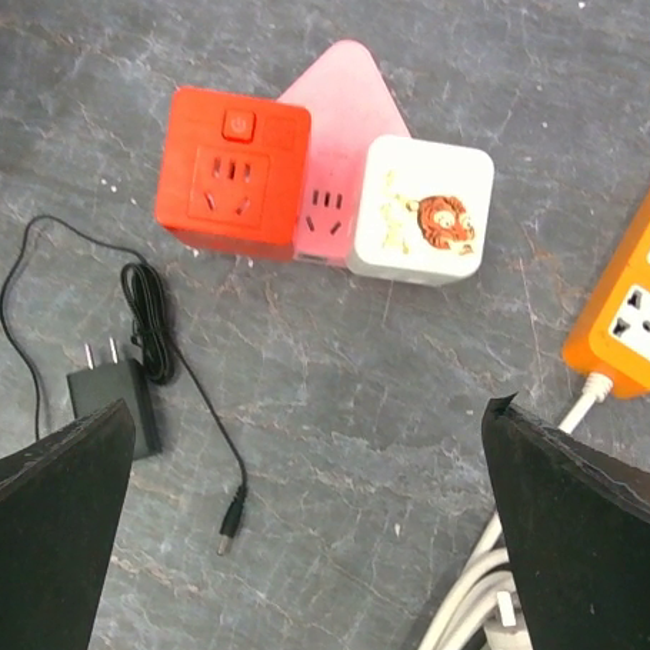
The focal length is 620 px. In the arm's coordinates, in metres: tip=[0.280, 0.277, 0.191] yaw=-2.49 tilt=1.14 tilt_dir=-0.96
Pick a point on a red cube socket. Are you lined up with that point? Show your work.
Red cube socket: pixel (230, 182)
Going straight down, the gripper lands at: (280, 461)
Offset right in the picture ≈ -0.026 m
Offset up in the picture ≈ 0.108 m
Picture right, in the arm's axes = (cos(yaw), sin(yaw)) = (cos(-2.49), sin(-2.49)) = (-0.795, -0.606)
Picture up, in the arm's axes = (-sin(yaw), cos(yaw)) = (0.606, -0.795)
Move = offset right × picture right + offset up × picture up = -0.026 × (-0.795, -0.606) + 0.108 × (0.606, -0.795) = (0.086, -0.070) m
Target = tip + move = (0.280, 0.277) + (0.086, -0.070) = (0.366, 0.207) m
Length of the move = √(0.086² + (-0.070)²) = 0.111 m
Lined up (within 0.02 m)? 0.111 ≥ 0.02, so no
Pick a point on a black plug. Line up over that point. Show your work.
Black plug: pixel (105, 385)
Going straight down, the gripper lands at: (280, 461)
Offset right in the picture ≈ -0.087 m
Offset up in the picture ≈ 0.034 m
Picture right, in the arm's axes = (cos(yaw), sin(yaw)) = (cos(-2.49), sin(-2.49)) = (-0.795, -0.606)
Picture up, in the arm's axes = (-sin(yaw), cos(yaw)) = (0.606, -0.795)
Move = offset right × picture right + offset up × picture up = -0.087 × (-0.795, -0.606) + 0.034 × (0.606, -0.795) = (0.090, 0.026) m
Target = tip + move = (0.280, 0.277) + (0.090, 0.026) = (0.370, 0.303) m
Length of the move = √(0.090² + 0.026²) = 0.094 m
Lined up to begin with (within 0.02 m)? 0.094 ≥ 0.02, so no
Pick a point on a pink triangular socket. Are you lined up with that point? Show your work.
Pink triangular socket: pixel (340, 89)
Going straight down, the gripper lands at: (280, 461)
Offset right in the picture ≈ 0.027 m
Offset up in the picture ≈ 0.190 m
Picture right, in the arm's axes = (cos(yaw), sin(yaw)) = (cos(-2.49), sin(-2.49)) = (-0.795, -0.606)
Picture up, in the arm's axes = (-sin(yaw), cos(yaw)) = (0.606, -0.795)
Move = offset right × picture right + offset up × picture up = 0.027 × (-0.795, -0.606) + 0.190 × (0.606, -0.795) = (0.094, -0.167) m
Target = tip + move = (0.280, 0.277) + (0.094, -0.167) = (0.374, 0.110) m
Length of the move = √(0.094² + (-0.167)²) = 0.192 m
Lined up (within 0.02 m)? 0.192 ≥ 0.02, so no
